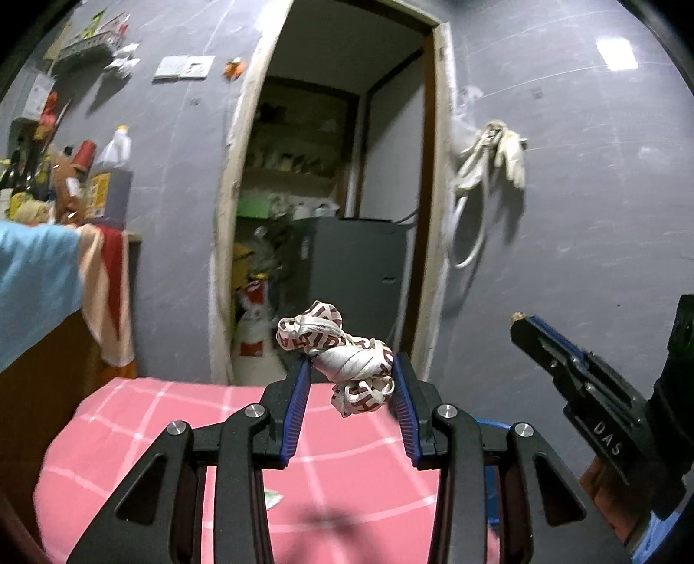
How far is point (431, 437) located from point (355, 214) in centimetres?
197.5

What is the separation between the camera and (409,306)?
103.2 centimetres

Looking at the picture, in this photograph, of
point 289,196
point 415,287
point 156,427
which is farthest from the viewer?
point 289,196

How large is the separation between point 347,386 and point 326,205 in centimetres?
202.8

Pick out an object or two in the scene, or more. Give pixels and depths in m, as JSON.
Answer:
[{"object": "crumpled printed wrapper", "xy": [343, 354], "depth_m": 0.114}]

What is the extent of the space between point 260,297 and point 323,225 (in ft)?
2.388

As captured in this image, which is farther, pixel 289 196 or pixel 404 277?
pixel 289 196

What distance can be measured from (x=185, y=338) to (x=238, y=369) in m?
0.858

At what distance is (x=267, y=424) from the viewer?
0.070m

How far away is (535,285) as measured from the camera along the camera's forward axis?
0.665 m

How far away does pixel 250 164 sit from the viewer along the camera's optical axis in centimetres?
169.6

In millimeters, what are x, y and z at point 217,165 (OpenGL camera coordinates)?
(-338, 327, -574)

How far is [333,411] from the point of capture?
37.3cm

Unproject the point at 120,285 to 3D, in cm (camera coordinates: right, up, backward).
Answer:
(-46.6, 1.5, -39.5)

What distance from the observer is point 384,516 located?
0.188 metres

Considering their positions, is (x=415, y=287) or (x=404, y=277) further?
(x=404, y=277)

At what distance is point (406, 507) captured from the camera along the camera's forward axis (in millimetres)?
197

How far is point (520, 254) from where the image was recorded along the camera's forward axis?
71.7 centimetres
